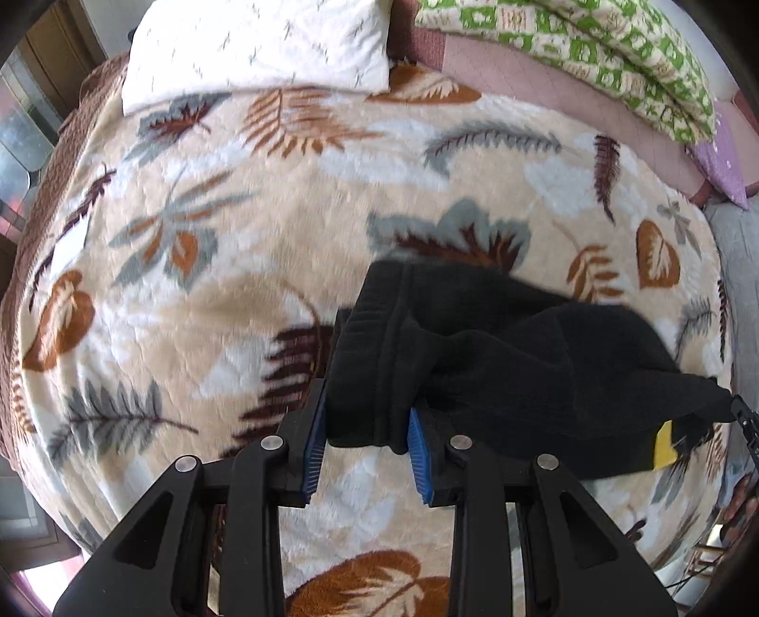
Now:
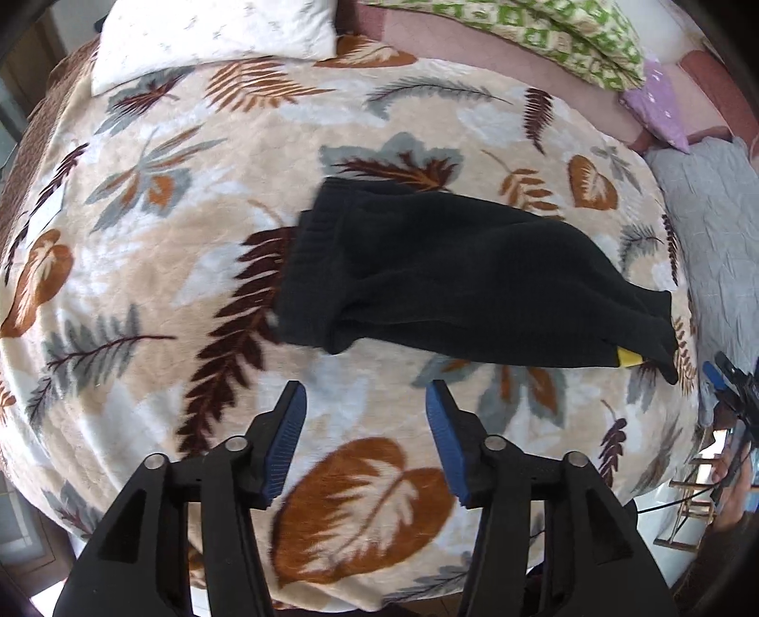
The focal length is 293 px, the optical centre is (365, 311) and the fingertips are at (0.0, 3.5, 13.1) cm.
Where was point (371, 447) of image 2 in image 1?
[388, 558]
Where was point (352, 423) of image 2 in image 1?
[373, 536]
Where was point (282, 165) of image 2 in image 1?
[322, 238]
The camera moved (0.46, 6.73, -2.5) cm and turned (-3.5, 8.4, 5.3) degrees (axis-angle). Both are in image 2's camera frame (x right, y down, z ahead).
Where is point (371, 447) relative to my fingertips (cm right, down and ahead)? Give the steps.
Same point in image 1: (388, 558)
Lens distortion: too large to triangulate
Depth by eye: about 18.6 cm
Right of the camera: about 0.4 cm
Down from the camera: about 9.4 cm
Offset = (right, down, depth) - fingertips = (0.4, 9.4, 18.6) - (0.0, 3.5, 13.1) = (0.4, 5.9, 5.5) cm
Would the fingertips close on that exact spot? no
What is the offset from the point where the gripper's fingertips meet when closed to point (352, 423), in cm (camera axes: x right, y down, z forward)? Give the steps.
Same point in image 1: (373, 536)
Lens distortion: too large to triangulate
Depth by eye: about 19.0 cm
Right of the camera: about -0.9 cm
Down from the camera: about 7.6 cm
Offset = (right, down, depth) - fingertips = (-0.9, 7.6, 19.0) - (0.0, 3.5, 13.1) = (-0.9, 4.1, 5.9) cm
Would the fingertips close on that exact spot? no
